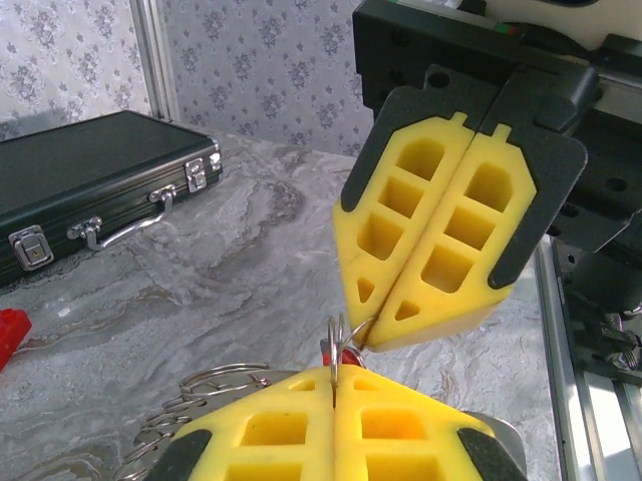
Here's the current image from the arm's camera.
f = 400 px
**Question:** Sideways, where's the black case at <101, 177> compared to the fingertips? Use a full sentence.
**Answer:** The lateral offset of the black case from the gripper fingertips is 9.6 inches left.

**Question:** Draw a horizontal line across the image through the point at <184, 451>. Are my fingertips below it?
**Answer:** No.

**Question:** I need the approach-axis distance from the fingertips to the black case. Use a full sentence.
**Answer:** The approach-axis offset between the TCP and the black case is 13.0 inches.

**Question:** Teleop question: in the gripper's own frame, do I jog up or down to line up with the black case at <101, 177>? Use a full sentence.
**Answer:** In the gripper's frame, the vertical direction toward the black case at <101, 177> is down.

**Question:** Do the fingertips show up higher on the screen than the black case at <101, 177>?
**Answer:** No.

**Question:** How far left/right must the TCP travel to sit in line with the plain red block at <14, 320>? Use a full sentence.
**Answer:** Lining my fingers up with the plain red block at <14, 320> takes a sideways move of 10.1 inches left.

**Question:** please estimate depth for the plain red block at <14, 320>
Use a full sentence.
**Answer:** From the lens, the plain red block at <14, 320> is about 12.4 inches away.

